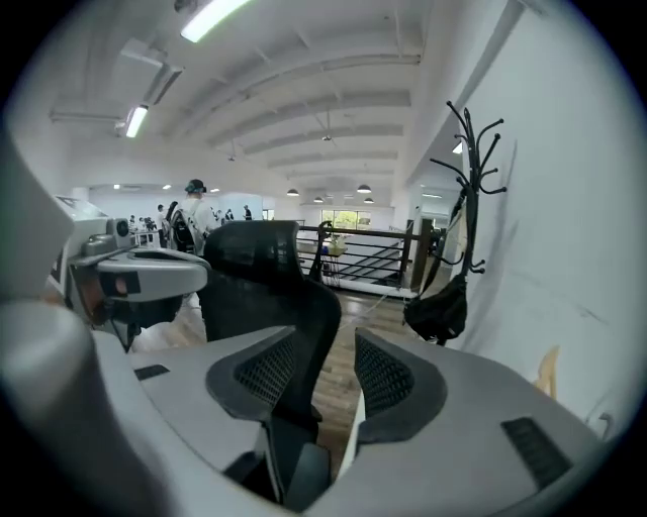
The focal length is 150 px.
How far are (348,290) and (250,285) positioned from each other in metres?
2.212

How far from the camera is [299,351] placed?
0.384 metres

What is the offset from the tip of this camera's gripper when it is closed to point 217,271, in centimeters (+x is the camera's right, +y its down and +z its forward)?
(-35.3, 1.3, 34.7)

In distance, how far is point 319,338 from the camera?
0.368 meters

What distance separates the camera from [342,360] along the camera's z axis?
1161mm

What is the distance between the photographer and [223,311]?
45.2cm

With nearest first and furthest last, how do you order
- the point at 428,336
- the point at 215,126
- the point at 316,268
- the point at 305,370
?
the point at 305,370, the point at 428,336, the point at 316,268, the point at 215,126

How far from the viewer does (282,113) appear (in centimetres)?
267.0

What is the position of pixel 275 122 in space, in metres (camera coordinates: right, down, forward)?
(-1.134, -2.979, 2.828)

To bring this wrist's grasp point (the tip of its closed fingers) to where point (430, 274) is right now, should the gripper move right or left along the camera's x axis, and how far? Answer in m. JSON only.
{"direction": "right", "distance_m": 0.538}

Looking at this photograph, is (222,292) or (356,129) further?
(356,129)

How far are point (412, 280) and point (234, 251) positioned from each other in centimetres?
246.7

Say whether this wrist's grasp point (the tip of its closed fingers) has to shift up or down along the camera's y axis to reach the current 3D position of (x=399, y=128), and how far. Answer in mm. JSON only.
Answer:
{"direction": "up", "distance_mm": 3020}

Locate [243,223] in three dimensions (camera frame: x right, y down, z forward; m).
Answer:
(-0.246, -0.085, 0.428)

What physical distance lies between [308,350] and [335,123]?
166.34 inches

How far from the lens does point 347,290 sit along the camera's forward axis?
97.93 inches

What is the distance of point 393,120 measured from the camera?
8.573 ft

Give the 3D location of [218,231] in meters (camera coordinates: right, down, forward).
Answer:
(-0.336, -0.063, 0.429)

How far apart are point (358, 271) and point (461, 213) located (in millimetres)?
2069

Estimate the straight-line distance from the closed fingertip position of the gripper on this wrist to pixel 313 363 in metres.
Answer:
0.369

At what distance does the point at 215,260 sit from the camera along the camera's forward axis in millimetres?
434

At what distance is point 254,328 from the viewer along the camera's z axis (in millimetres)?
423

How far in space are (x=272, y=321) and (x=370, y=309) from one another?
1824 mm

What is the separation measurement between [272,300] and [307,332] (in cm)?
13.3

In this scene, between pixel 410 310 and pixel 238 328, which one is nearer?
pixel 238 328

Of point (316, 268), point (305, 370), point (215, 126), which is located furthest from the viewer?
point (215, 126)
